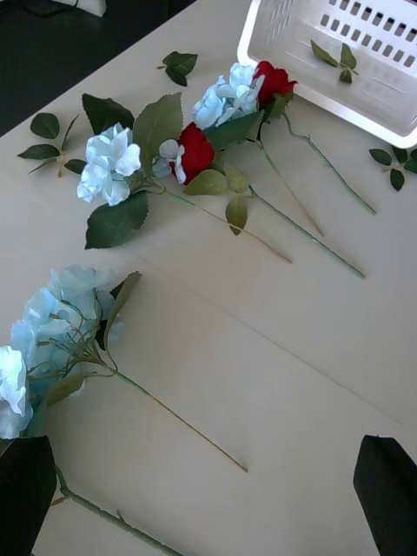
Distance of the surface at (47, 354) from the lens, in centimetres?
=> 30.2 cm
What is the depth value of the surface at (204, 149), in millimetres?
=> 464 mm
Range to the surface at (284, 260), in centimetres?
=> 48.6 cm
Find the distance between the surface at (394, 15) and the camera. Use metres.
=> 0.673 m
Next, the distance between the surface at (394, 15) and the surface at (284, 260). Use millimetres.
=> 595 mm
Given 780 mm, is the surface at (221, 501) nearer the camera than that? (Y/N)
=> Y
